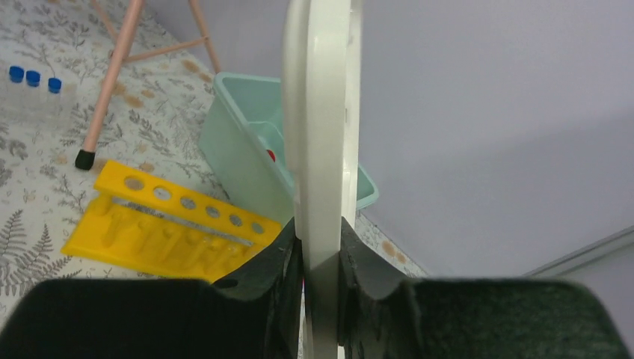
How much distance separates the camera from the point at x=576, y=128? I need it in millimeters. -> 552
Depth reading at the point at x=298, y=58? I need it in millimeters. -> 79
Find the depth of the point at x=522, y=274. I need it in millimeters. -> 712
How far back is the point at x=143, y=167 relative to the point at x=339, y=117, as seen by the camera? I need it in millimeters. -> 411
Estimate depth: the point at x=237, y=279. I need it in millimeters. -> 77
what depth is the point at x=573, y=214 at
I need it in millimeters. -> 617
